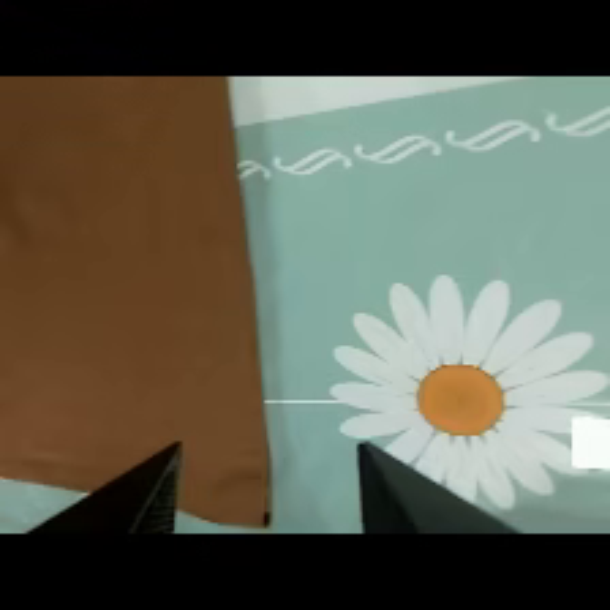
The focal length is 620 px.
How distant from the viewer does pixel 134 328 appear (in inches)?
13.28

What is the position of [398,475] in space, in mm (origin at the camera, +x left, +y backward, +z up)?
(-36, -166, -36)

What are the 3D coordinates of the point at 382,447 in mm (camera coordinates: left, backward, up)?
(-61, -321, -56)

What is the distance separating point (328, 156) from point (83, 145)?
118mm

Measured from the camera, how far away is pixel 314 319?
0.301 meters

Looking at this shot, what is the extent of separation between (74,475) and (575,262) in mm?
313

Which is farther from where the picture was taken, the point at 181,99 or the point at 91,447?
the point at 91,447

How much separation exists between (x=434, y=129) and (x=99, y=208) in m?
0.163

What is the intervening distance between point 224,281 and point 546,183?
0.484 feet

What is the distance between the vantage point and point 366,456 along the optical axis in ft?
0.604

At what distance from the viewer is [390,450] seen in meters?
0.320

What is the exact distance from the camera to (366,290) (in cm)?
28.5

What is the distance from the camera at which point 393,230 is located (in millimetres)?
269

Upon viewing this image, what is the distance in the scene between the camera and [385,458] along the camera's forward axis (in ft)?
0.588

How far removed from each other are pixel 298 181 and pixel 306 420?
126 millimetres

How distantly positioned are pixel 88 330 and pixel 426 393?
0.606 feet

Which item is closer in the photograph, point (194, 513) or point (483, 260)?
point (483, 260)

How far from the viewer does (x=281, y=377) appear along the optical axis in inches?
12.68

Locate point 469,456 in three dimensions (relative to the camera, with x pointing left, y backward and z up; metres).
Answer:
(-0.100, -0.305, -0.057)

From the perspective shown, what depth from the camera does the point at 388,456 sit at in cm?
18.2

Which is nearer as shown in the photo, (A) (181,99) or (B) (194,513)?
(A) (181,99)
